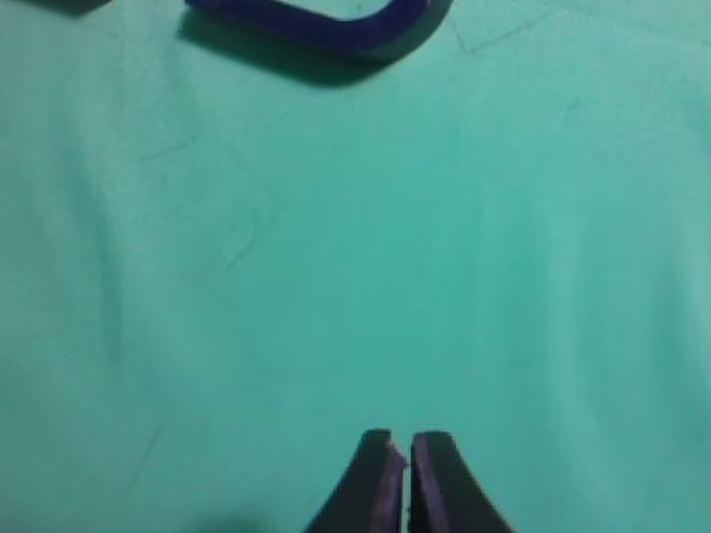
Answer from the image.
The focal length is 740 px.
Do you have the blue-sided magnet in sight? -> Yes.
What's the depth of pixel (569, 84) in this frame? Roughly is fine. Write numbers in words. -> Two hundred fifty-two millimetres.
please estimate depth for pixel (579, 74)
Roughly is fine. Write numbers in words. -> Two hundred fifty-one millimetres.
